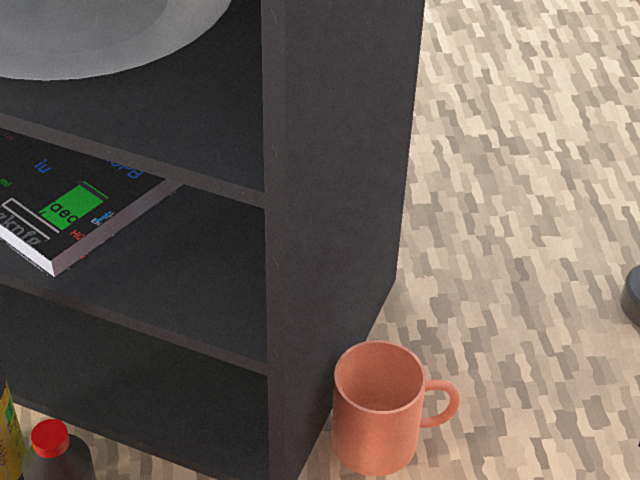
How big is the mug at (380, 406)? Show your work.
Actual size ≈ 10.7 cm
Edges: (336, 364), (416, 441)
Apparent size = √((416 - 336)² + (441 - 364)²) = 111 px
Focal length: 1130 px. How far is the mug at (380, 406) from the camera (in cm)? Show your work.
Depth = focal length × actual size / apparent size = 1130 × 10.7 / 111 = 108.9 cm
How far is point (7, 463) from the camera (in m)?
0.98
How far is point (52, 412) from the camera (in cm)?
109.6
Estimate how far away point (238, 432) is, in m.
1.08
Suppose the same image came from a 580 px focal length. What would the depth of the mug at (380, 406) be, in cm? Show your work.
Depth = focal length × actual size / apparent size = 580 × 10.7 / 111 = 55.9 cm
